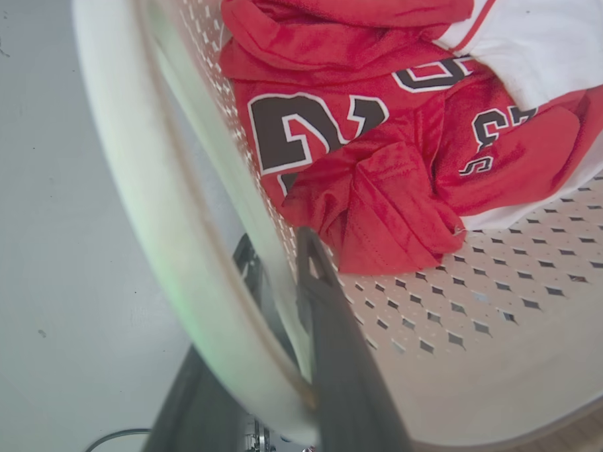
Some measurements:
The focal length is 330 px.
<question>Depth estimate for the spot at pixel column 514, row 156, please. Answer in cm. Roughly is fine. Write numbers in words.</question>
<answer>Twenty centimetres</answer>
<question>For the log: distance between the spot at pixel column 496, row 44 and the spot at pixel column 445, row 12? Answer in cm. Roughly is fine. Write numbers in words.</question>
<answer>Four centimetres</answer>
<question>what is distance of the spot at pixel column 496, row 44 to the camera
Answer in cm. Roughly is fine. Write numbers in words.</question>
<answer>Nineteen centimetres</answer>
<question>Can you measure the spot at pixel column 434, row 59 to the spot at pixel column 572, row 75? Answer in cm. Roughly is fine. Write numbers in words.</question>
<answer>Eight centimetres</answer>
<question>Report the point-to-point distance between the spot at pixel column 484, row 269 and the spot at pixel column 346, row 124. Answer in cm. Roughly is fine. Write numbers in words.</question>
<answer>Twelve centimetres</answer>
<question>Distance of the spot at pixel column 434, row 59 from the lens? Answer in cm. Roughly is fine. Write numbers in words.</question>
<answer>Twenty centimetres</answer>
<question>I want to know how far the spot at pixel column 445, row 12 is from the camera. Answer in cm. Roughly is fine. Write numbers in words.</question>
<answer>Eighteen centimetres</answer>
<question>Depth estimate for the spot at pixel column 484, row 269, please. Answer in cm. Roughly is fine. Write numbers in words.</question>
<answer>Nineteen centimetres</answer>
